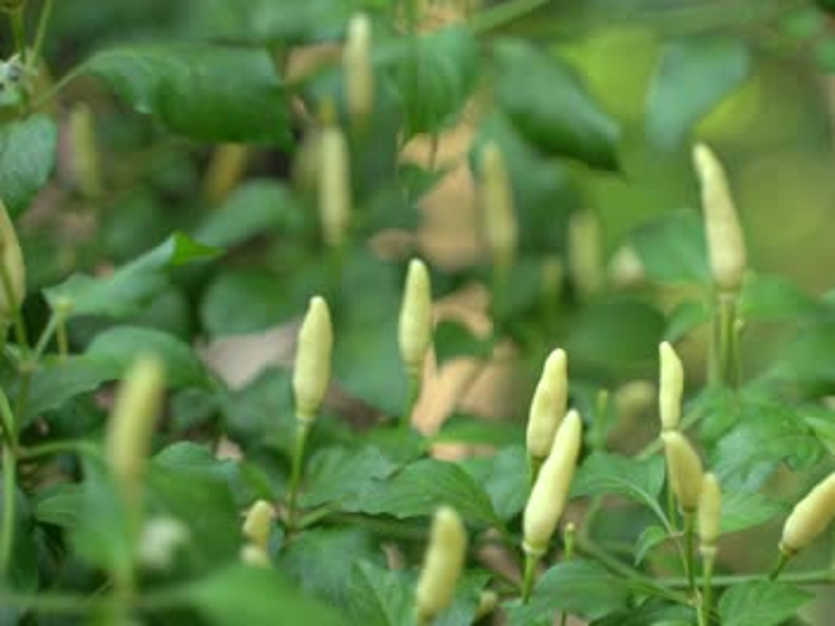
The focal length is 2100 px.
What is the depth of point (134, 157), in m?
0.688
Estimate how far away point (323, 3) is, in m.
0.595
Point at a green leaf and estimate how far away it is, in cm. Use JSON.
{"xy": [200, 88], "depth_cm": 52.6}
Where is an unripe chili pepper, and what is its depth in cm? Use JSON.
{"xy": [134, 428], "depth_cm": 36.8}
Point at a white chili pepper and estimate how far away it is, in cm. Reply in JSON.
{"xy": [719, 221], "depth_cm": 52.3}
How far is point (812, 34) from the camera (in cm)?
65.7
